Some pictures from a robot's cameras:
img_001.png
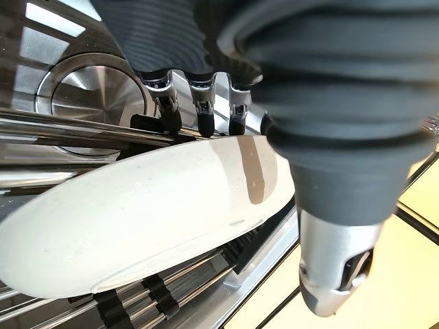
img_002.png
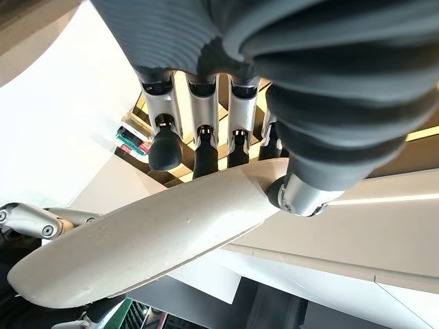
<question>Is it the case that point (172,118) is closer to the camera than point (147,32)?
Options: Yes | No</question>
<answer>No</answer>
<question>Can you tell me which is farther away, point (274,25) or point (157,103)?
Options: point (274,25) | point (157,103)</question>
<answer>point (157,103)</answer>
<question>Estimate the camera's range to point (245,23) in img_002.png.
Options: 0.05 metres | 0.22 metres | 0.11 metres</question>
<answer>0.05 metres</answer>
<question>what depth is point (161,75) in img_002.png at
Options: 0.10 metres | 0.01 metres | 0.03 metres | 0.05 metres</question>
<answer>0.10 metres</answer>
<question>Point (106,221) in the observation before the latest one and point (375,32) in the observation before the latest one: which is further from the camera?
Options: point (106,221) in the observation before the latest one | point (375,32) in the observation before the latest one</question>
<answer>point (106,221) in the observation before the latest one</answer>
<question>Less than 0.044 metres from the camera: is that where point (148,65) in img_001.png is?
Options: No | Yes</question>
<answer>No</answer>
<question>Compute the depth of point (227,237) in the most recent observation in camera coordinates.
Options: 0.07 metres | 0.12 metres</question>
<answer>0.12 metres</answer>
